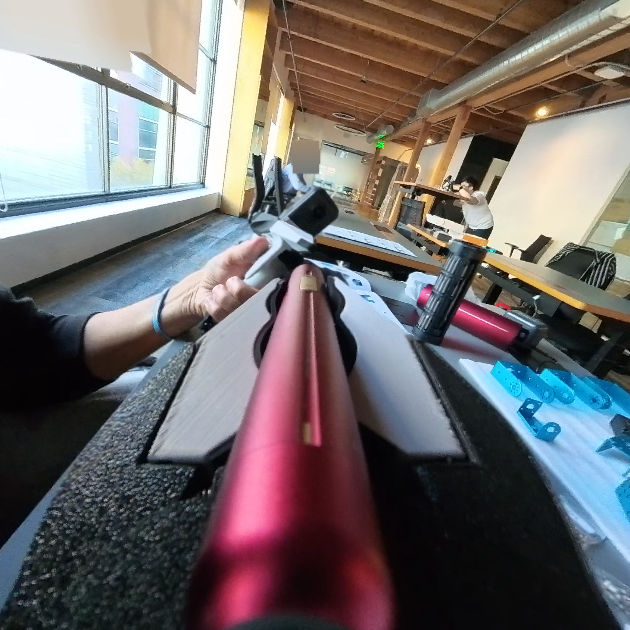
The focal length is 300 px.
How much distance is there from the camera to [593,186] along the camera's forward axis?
4.596m

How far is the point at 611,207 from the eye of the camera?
13.995 ft

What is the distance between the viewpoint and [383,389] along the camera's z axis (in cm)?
7.9

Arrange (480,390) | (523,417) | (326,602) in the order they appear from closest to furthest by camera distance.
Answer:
(326,602), (523,417), (480,390)

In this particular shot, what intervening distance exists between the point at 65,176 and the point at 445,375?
285.4 centimetres

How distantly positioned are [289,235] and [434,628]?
22.1 centimetres

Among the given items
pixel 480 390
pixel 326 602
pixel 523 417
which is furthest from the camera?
pixel 480 390

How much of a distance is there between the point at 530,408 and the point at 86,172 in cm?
301.3

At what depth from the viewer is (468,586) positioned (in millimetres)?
43

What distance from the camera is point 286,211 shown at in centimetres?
36.2

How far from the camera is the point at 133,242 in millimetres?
2644

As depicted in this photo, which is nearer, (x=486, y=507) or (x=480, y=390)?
(x=486, y=507)

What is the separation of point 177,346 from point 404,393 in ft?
1.114

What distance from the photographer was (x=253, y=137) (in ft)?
15.055

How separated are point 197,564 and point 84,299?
2153mm

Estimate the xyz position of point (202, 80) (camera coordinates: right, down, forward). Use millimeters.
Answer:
(-1473, -3078, 3877)

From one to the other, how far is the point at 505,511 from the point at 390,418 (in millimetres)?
26

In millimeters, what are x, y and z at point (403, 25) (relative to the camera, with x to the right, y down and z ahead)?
(1299, -4242, 4388)

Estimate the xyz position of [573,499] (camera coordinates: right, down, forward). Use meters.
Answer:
(0.254, 0.180, 0.301)

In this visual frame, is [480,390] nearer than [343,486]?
No

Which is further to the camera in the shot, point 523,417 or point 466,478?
point 523,417

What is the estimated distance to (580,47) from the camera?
3401 millimetres

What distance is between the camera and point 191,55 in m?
2.891
